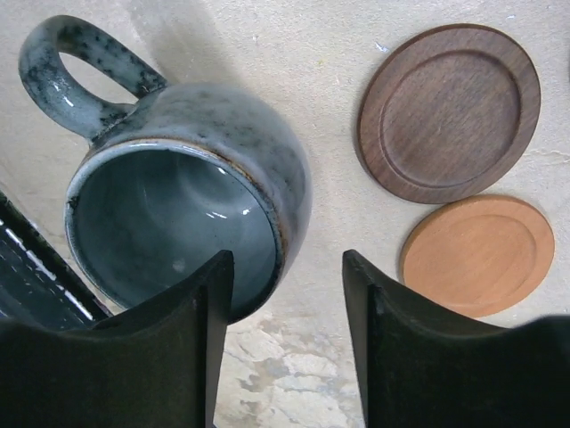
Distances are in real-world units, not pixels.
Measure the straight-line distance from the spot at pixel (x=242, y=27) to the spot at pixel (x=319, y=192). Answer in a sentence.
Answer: Between the spot at pixel (x=242, y=27) and the spot at pixel (x=319, y=192), the distance is 4 inches.
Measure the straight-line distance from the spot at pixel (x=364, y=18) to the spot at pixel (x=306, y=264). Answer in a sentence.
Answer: Between the spot at pixel (x=364, y=18) and the spot at pixel (x=306, y=264), the distance is 6 inches.
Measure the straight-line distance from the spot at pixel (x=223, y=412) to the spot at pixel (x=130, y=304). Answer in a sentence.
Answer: Between the spot at pixel (x=223, y=412) and the spot at pixel (x=130, y=304), the distance is 9 inches.
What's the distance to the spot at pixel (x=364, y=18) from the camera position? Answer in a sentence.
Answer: The z-distance from the camera to the spot at pixel (x=364, y=18) is 6 inches.
